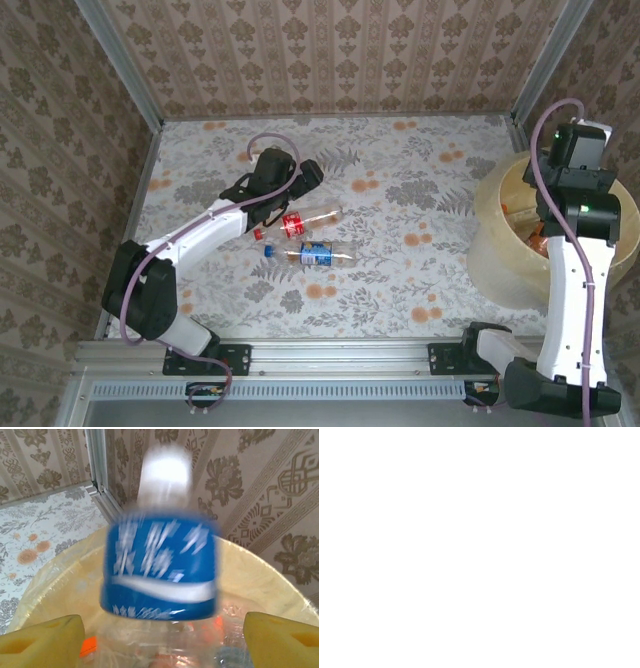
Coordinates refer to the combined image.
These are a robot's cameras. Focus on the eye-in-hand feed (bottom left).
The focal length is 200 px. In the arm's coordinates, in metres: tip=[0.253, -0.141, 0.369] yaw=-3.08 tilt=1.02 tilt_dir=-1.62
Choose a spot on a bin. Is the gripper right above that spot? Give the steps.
Bin: at (259, 564)
Going straight down, the gripper lands at: (133, 662)
Offset right in the picture ~ 0.112 m
Offset up in the picture ~ 0.072 m
Picture right, in the arm's axes = (cos(yaw), sin(yaw)) = (cos(-3.08), sin(-3.08)) = (-0.998, -0.062)
Picture up, in the arm's axes = (-sin(yaw), cos(yaw)) = (0.062, -0.998)
Move = offset right * picture right + offset up * picture up = 0.112 * (-0.998, -0.062) + 0.072 * (0.062, -0.998) = (-0.107, -0.079) m
New position = tip + move = (0.253, -0.141) + (-0.107, -0.079) = (0.146, -0.220) m
Distance to move = sqrt((-0.107)**2 + (-0.079)**2) = 0.133 m
Lined up (within 0.02 m)? 0.133 >= 0.02, so no
